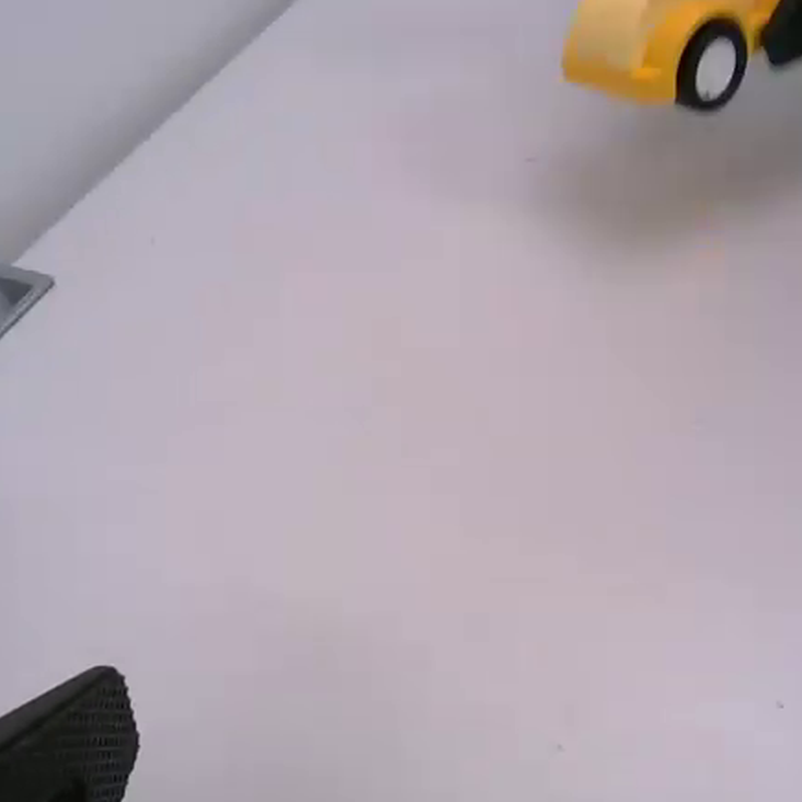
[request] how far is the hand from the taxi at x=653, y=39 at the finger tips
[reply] Approximately 206 mm.
